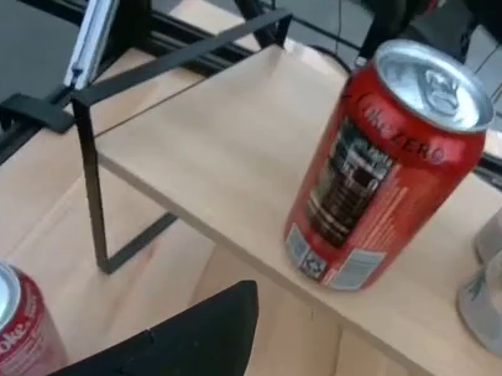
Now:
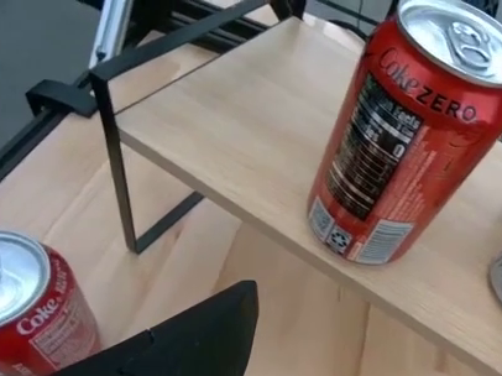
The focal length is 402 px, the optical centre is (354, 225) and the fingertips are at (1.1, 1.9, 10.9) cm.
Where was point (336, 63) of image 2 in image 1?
[315, 91]
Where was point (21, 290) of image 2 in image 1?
out of view
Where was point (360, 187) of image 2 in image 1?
[335, 217]
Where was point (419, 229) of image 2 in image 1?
[391, 258]
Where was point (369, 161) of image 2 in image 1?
[345, 194]
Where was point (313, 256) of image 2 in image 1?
[288, 281]
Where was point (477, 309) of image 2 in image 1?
[446, 334]
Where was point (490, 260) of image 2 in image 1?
[459, 286]
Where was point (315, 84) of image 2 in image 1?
[295, 111]
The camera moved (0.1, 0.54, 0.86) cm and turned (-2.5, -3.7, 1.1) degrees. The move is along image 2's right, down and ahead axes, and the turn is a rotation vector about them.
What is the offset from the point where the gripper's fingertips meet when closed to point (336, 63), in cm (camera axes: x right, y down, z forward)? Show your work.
Same point in image 1: (315, 91)
Lens distortion: small
Without the rotation = (315, 91) rotated by (2.5, 3.7, -1.1) degrees = (338, 72)
Parallax in y = 72 - 63 = 9 px, too small to triangulate
Depth ≈ 32.9 cm
Right of the camera = (x - centre x) · depth / focal length = (336 - 354) · 32.9 / 402 = -1.5 cm
Down from the camera = (y - centre y) · depth / focal length = (63 - 225) · 32.9 / 402 = -13.3 cm
From the fingertips = (right, down, depth) - fingertips = (-1.5, -13.3, 32.9) - (1.1, 1.9, 10.9) = (-2.6, -15.2, 22.0) cm
Between the fingers? no
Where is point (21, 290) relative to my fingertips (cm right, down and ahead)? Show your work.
Same point in image 1: out of view, so can't triangulate
Depth ≈ 18.6 cm
Right of the camera ≈ -15.6 cm
Down from the camera ≈ 3.0 cm
From the fingertips = (right, down, depth) - fingertips = (-15.6, 3.0, 18.6) - (1.1, 1.9, 10.9) = (-16.7, 1.1, 7.7) cm
Between the fingers? no
